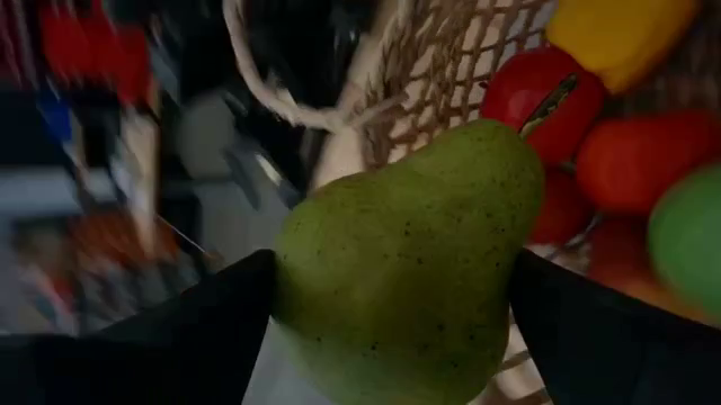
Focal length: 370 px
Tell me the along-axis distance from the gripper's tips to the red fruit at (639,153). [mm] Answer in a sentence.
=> The along-axis distance from the fingertips to the red fruit at (639,153) works out to 102 mm.
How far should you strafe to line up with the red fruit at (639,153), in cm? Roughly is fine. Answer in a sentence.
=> The left/right gap between the gripper fingers and the red fruit at (639,153) measures 14 cm right.
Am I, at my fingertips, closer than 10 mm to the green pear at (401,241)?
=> No.
